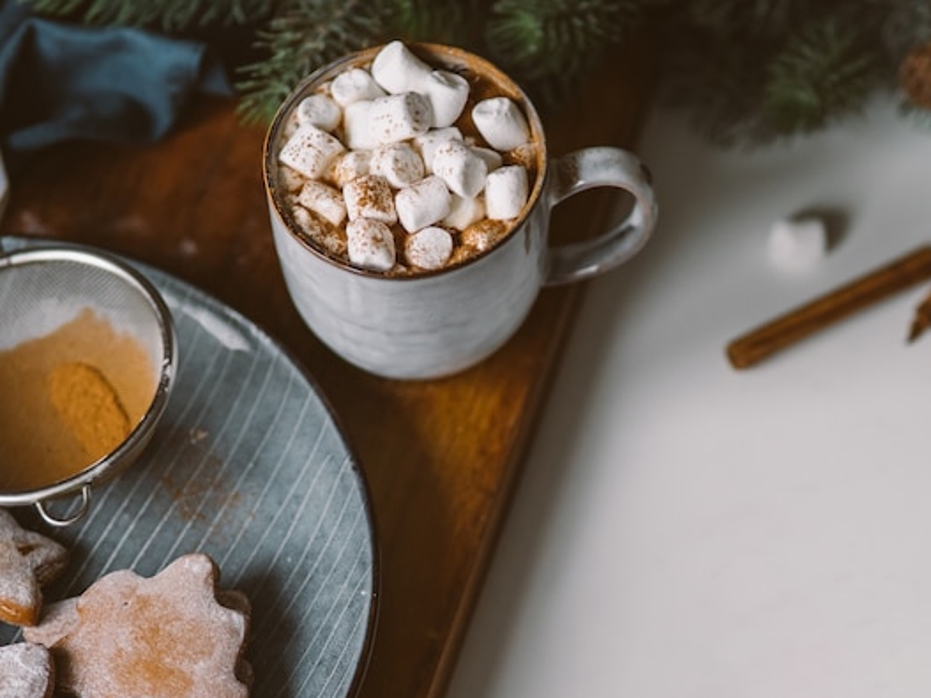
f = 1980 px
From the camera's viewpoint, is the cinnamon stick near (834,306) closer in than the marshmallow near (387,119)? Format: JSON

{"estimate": false}

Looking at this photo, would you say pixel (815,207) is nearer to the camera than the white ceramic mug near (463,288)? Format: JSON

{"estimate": false}

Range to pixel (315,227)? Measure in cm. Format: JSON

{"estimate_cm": 58.4}

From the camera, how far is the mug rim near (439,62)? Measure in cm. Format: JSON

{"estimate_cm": 61.0}

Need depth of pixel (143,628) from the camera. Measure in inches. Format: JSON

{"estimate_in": 22.5}

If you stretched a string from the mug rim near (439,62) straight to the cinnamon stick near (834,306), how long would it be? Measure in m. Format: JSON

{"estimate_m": 0.167}

